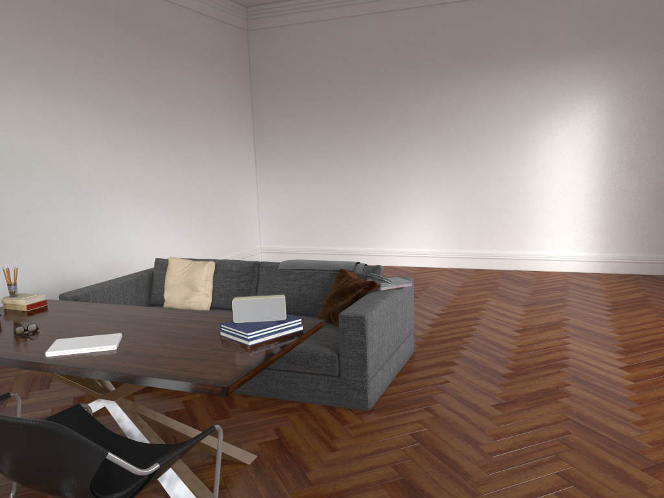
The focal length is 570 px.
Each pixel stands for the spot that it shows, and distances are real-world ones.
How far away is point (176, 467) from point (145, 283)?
2704mm

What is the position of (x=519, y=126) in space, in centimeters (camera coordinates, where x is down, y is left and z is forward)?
(-181, -252, 773)

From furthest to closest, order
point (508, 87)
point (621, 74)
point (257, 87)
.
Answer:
point (257, 87), point (508, 87), point (621, 74)

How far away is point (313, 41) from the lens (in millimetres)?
8589

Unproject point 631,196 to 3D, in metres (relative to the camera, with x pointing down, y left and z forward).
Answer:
(-0.83, -3.84, 7.37)

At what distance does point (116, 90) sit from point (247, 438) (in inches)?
181

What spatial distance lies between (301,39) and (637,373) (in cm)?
666

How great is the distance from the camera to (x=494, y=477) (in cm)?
293

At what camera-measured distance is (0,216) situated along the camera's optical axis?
5.15m

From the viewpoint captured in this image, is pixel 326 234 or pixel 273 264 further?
pixel 326 234

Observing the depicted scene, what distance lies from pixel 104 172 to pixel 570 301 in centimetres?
529

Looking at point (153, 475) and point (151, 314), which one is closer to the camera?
point (153, 475)

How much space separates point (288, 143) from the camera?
29.6 ft

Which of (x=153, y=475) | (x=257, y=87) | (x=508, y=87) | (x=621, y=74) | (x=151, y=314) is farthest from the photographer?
(x=257, y=87)

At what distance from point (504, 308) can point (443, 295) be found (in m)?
0.87

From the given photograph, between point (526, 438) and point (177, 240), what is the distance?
539 centimetres

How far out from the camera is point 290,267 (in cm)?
482

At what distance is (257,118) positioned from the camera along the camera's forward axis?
9.16m

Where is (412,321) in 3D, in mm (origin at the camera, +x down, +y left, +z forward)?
(496, -671, 4776)

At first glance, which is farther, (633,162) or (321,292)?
(633,162)

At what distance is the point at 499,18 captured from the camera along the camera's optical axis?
24.9 ft

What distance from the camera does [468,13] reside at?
7716 millimetres

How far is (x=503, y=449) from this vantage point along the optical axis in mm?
3202
